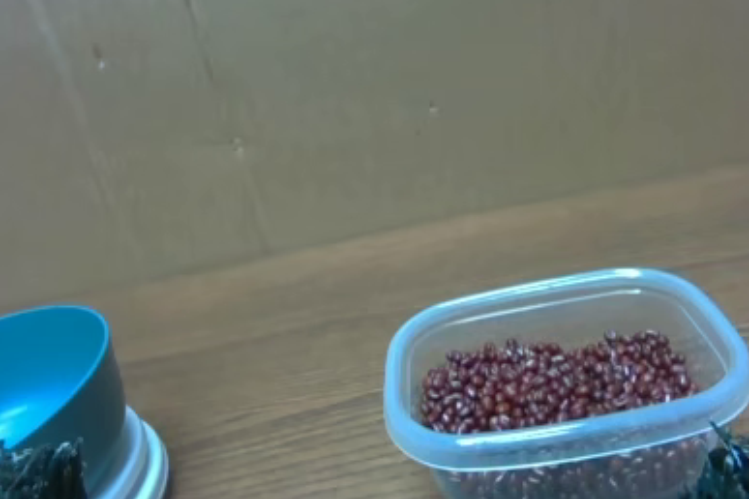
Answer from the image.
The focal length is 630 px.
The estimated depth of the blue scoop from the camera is 39.3 cm.
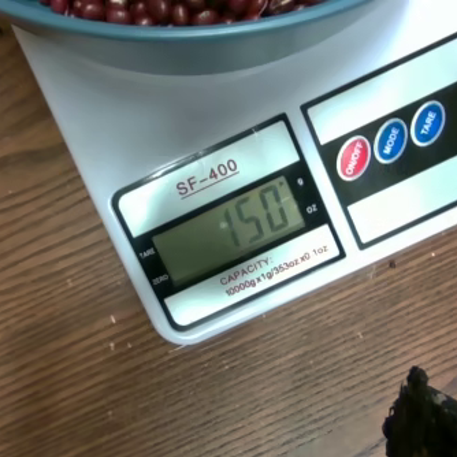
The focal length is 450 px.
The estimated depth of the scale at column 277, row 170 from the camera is 15.7 cm.
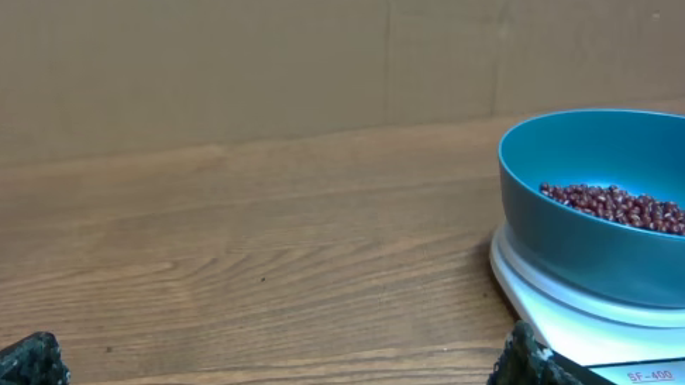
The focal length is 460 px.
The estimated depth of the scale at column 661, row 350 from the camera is 25.6 cm.
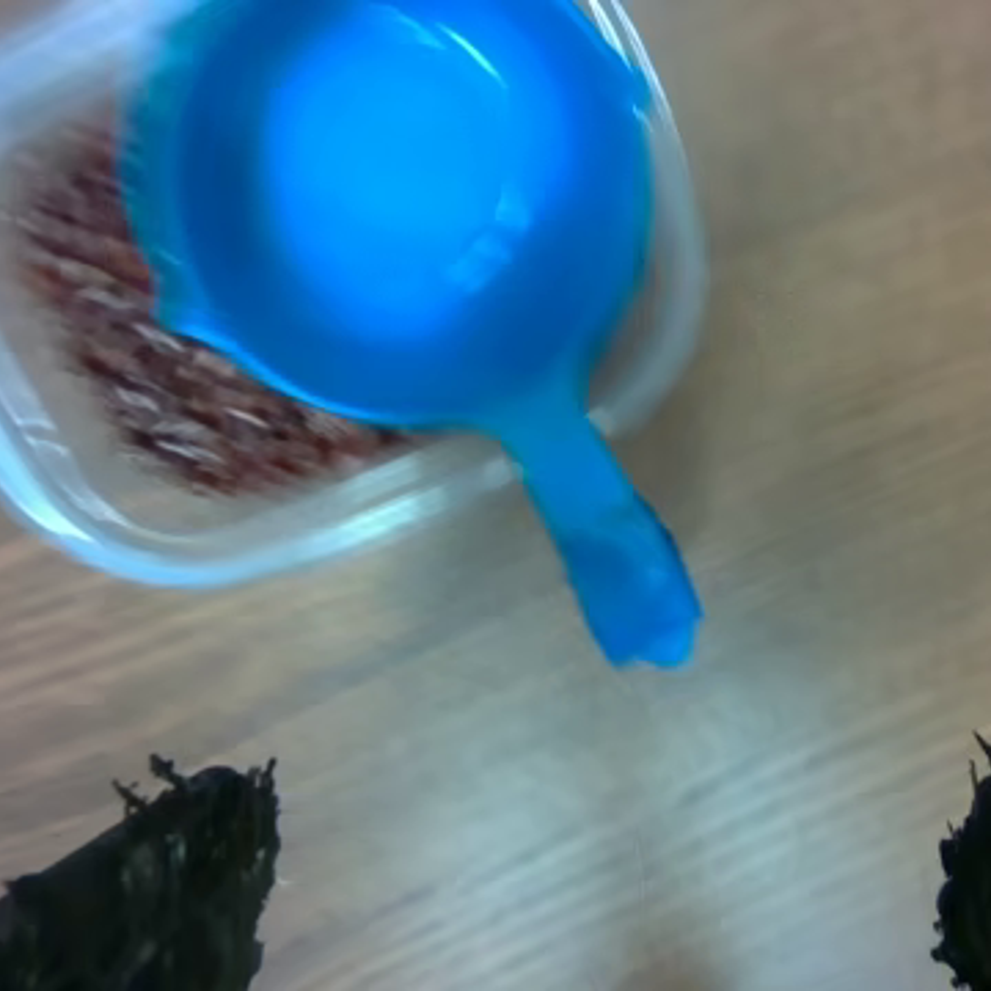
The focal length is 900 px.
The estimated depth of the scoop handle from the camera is 20.8 cm.
